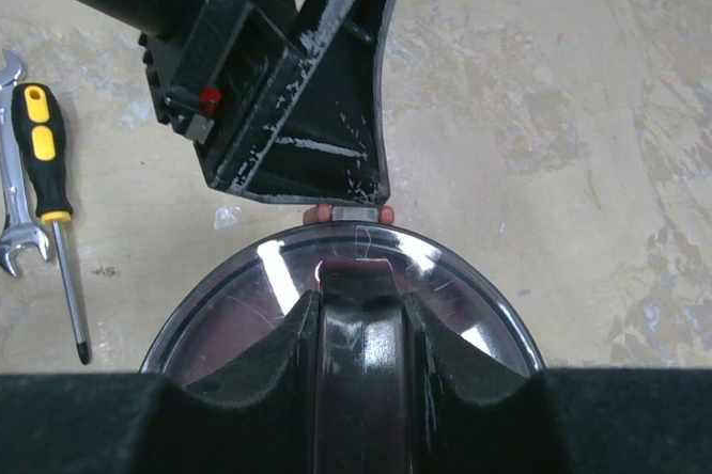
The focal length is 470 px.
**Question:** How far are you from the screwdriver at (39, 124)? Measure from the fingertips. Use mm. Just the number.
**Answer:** 295

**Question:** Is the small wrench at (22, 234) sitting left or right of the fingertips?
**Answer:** left

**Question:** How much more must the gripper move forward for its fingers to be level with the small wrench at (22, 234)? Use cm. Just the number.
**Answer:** 13

